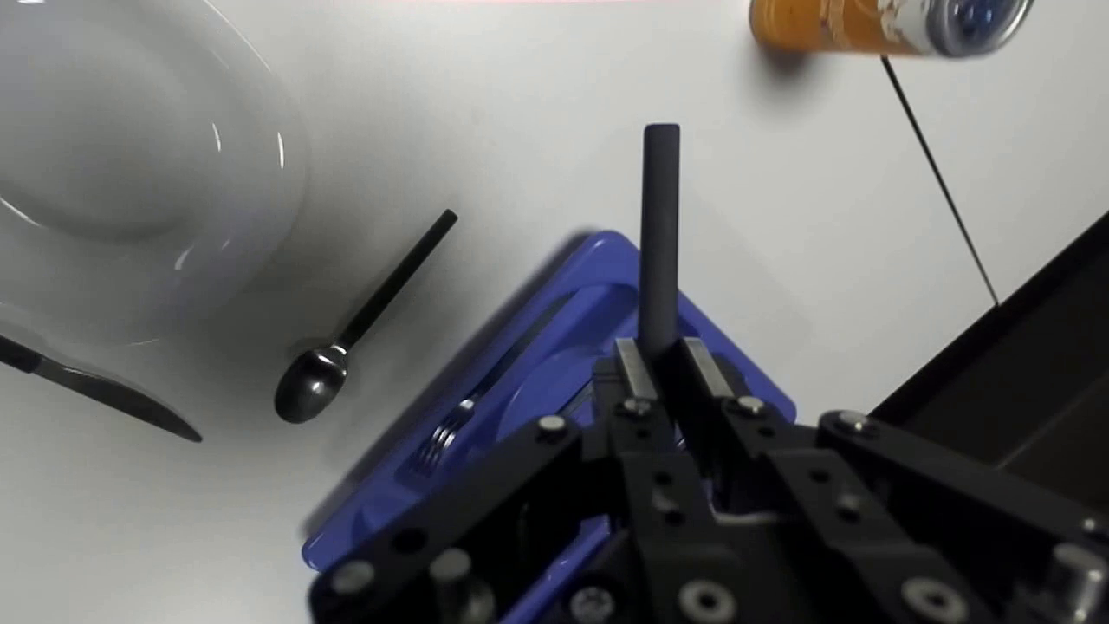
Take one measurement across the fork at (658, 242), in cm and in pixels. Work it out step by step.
Real span ≈ 6.3 cm
Opposite edges: (658, 124), (658, 358)
Span in the image = 358 - 124 = 234 px
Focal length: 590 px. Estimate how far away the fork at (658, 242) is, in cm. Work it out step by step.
Distance = focal length * real span / span in the image = 590 * 6.3 / 234 = 15.9 cm
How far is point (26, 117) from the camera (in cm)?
32.7
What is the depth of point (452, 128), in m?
0.39
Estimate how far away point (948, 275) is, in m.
0.58
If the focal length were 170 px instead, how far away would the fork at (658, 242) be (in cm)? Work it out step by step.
Distance = focal length * real span / span in the image = 170 * 6.3 / 234 = 4.6 cm
